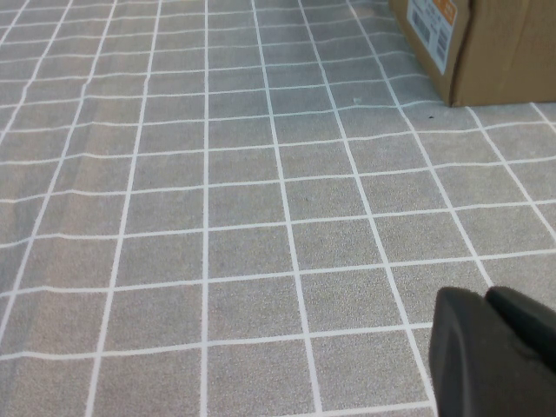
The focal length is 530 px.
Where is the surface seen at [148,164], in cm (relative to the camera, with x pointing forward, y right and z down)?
(35.2, -8.5, -3.7)

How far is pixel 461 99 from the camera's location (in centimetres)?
38.7

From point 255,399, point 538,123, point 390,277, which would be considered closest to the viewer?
point 255,399

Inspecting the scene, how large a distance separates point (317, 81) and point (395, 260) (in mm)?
198

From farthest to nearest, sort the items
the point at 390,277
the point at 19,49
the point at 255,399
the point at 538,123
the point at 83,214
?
the point at 19,49, the point at 538,123, the point at 83,214, the point at 390,277, the point at 255,399

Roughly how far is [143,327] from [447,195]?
0.633 feet

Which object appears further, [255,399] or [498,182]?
[498,182]

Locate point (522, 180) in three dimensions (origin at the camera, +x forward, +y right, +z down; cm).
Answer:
(32.9, 15.3, -2.5)

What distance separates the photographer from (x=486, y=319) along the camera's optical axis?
0.291 ft

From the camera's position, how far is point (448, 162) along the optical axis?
13.59 inches

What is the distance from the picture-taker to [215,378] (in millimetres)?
236

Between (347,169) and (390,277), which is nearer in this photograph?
(390,277)

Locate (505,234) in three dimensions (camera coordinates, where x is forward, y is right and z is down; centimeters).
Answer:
(29.6, 12.8, 0.8)

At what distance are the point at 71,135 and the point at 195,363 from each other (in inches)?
8.57

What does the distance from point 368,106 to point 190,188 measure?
15.4cm

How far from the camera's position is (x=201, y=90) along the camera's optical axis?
422 millimetres

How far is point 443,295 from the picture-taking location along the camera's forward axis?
4.31 inches

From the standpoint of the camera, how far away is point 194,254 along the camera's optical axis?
29.2cm

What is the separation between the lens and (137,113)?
15.74 inches

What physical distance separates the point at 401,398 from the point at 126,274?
5.98 inches

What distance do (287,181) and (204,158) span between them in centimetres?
6.1

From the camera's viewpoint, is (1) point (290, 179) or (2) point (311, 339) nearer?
(2) point (311, 339)

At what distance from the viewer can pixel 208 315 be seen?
0.857 ft
